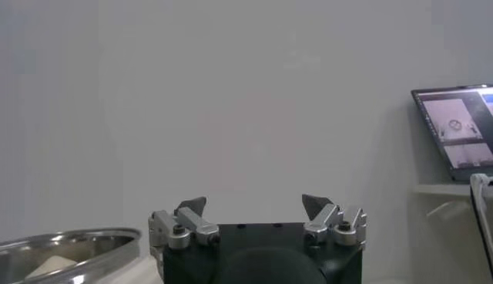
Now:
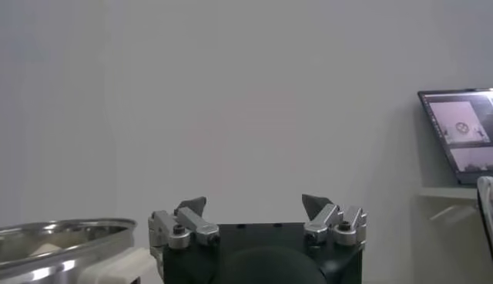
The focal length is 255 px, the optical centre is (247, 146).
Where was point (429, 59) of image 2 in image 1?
[421, 57]
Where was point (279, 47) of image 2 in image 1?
[273, 51]
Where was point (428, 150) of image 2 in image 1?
[423, 147]
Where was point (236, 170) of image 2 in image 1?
[236, 174]
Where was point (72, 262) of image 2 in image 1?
[81, 277]
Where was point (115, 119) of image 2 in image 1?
[115, 127]
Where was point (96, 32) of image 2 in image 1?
[92, 42]
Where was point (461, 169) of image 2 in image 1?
[455, 166]
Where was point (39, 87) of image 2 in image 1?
[38, 99]
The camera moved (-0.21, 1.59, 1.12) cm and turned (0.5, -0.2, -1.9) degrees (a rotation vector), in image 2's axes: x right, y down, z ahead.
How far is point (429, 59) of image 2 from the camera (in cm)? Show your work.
Match in image 1: (421, 57)
Lens distortion: small
Corrected for the turn = (421, 57) rotated by (-0.5, 0.2, 1.9) degrees = (425, 65)
Shift in y = 65 - 59 = 6 px, too small to triangulate
Estimated depth ≈ 68.8 cm
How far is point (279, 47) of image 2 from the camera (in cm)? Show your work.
Match in image 1: (273, 51)
Lens distortion: small
Corrected for the turn = (273, 51) rotated by (-0.5, 0.2, 1.9) degrees = (277, 54)
Shift in y = 54 - 47 = 7 px, too small to triangulate
Estimated depth ≈ 67.3 cm
